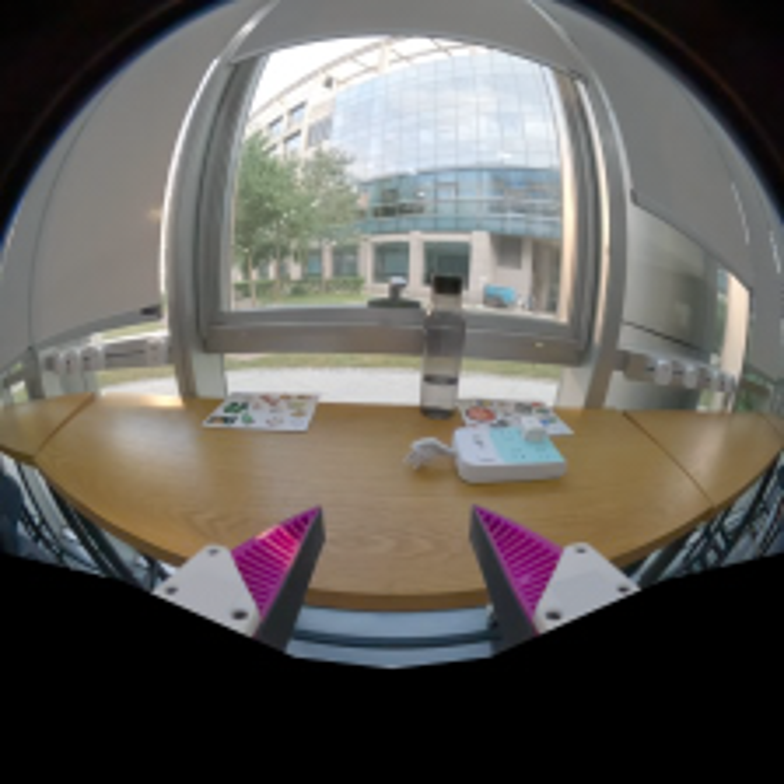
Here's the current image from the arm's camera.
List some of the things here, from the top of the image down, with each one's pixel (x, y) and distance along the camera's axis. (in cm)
1. clear water bottle: [446, 320]; 48.3 cm
2. sticker sheet: [264, 411]; 54.9 cm
3. sticker sheet: [474, 411]; 57.6 cm
4. white cable: [425, 449]; 39.7 cm
5. white power strip box: [481, 453]; 39.5 cm

